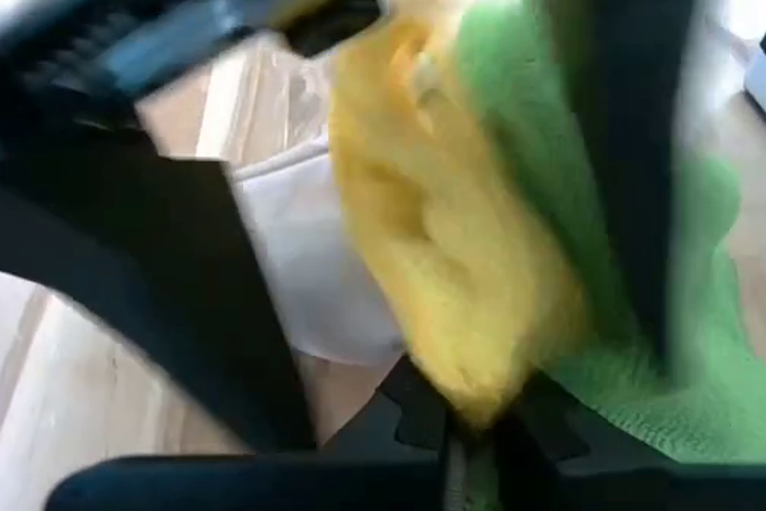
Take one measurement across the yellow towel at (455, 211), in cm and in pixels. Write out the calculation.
Physical size ≈ 3.0 cm
Edges: (362, 254), (512, 186)
Apparent size = √((512 − 362)² + (254 − 186)²) = 165 px
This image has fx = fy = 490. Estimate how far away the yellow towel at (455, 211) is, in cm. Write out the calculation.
Distance from the camera = focal length × physical size ÷ apparent size = 490 × 3.0 ÷ 165 = 8.9 cm
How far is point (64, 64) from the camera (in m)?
0.079
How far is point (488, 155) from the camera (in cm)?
8.9
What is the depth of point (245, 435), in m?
0.080
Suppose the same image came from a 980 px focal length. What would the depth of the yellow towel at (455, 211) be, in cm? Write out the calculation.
Distance from the camera = focal length × physical size ÷ apparent size = 980 × 3.0 ÷ 165 = 17.8 cm
